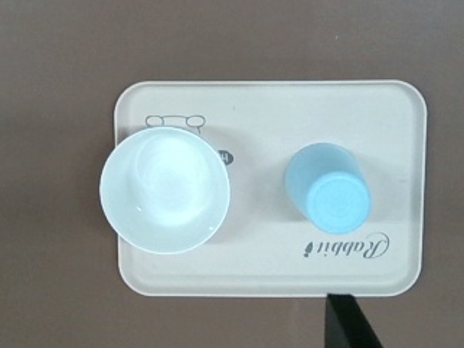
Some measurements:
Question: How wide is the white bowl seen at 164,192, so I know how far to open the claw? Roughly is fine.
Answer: That'd be about 12 cm.

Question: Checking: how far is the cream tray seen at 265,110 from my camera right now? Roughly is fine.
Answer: The camera is 56 cm from the cream tray seen at 265,110.

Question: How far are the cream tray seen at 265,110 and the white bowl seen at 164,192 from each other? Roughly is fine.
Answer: Somewhere around 13 cm.

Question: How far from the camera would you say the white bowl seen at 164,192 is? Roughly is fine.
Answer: The depth is 55 cm.

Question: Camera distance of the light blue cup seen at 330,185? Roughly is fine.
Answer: 47 cm.

